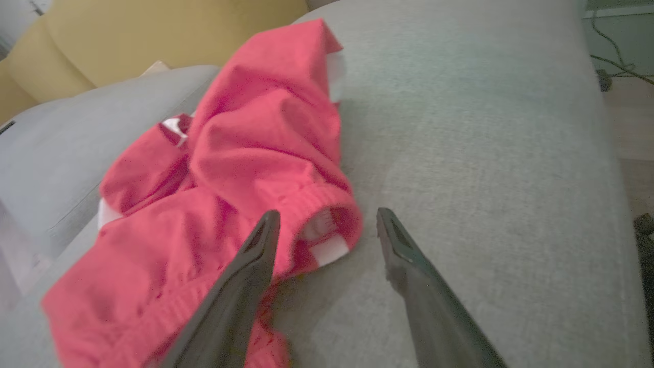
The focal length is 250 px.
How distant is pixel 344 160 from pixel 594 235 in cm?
16.2

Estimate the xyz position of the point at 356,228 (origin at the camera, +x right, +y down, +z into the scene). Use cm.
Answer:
(1.6, 1.8, 13.4)

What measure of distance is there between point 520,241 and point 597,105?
150 millimetres

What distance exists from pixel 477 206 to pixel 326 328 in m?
0.12

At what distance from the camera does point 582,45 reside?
9.12 inches

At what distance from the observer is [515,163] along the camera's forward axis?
6.65 inches

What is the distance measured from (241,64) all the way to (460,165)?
0.16m

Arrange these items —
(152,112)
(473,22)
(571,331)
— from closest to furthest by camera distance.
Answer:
(571,331)
(473,22)
(152,112)

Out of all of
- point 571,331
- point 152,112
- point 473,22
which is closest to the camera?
point 571,331

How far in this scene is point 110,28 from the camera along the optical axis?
765 mm

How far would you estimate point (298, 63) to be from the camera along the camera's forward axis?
144 millimetres

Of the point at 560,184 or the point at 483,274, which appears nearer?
the point at 483,274

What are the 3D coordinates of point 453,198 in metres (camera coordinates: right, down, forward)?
(0.083, 0.002, 0.163)

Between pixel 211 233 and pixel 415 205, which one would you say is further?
pixel 415 205

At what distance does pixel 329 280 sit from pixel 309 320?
0.02 meters

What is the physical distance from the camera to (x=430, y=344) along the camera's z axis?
0.203 feet

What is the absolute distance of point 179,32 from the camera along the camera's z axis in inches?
25.90

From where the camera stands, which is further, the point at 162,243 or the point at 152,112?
the point at 152,112

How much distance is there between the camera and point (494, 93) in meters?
0.21

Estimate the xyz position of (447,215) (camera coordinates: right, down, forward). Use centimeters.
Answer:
(7.6, 1.3, 15.6)

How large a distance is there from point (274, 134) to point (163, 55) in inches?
34.55

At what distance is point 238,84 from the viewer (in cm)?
14.7

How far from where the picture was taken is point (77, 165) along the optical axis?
20.54 inches
